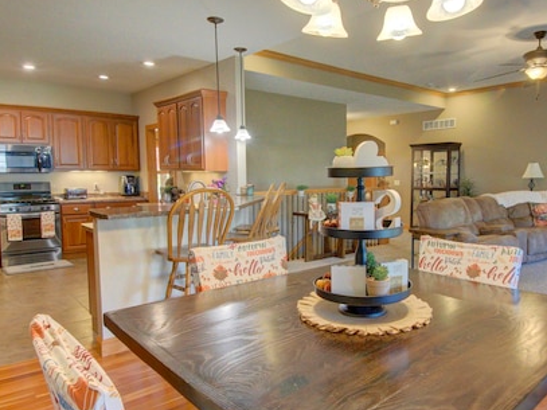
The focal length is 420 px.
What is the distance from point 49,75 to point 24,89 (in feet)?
2.21

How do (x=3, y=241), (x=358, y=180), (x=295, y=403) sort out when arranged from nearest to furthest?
(x=295, y=403)
(x=358, y=180)
(x=3, y=241)

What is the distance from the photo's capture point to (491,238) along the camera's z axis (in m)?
5.00

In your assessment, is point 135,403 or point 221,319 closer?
point 221,319

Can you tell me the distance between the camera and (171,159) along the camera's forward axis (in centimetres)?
579

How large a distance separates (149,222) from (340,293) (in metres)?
2.32

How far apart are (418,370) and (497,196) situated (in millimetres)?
6090

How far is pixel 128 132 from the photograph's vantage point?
7.28 m

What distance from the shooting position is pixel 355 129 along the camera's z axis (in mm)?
9831

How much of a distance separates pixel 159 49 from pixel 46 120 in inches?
118

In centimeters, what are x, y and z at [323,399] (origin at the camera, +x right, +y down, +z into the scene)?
(11, 41, 86)

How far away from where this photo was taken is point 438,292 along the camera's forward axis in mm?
1572

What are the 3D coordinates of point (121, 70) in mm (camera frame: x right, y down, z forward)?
(-1866, -1690, 5627)

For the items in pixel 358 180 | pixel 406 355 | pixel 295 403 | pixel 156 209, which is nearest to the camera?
pixel 295 403

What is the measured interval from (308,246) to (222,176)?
63.0 inches

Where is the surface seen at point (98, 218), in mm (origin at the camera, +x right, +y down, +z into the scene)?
(-1187, 96, 3113)

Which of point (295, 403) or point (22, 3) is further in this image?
point (22, 3)

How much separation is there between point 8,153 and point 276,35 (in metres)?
4.52

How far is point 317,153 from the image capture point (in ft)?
24.8

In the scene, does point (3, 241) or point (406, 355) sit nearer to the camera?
point (406, 355)

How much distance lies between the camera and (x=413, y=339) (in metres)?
1.14

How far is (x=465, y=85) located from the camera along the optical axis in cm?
710

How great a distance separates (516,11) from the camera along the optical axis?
368cm
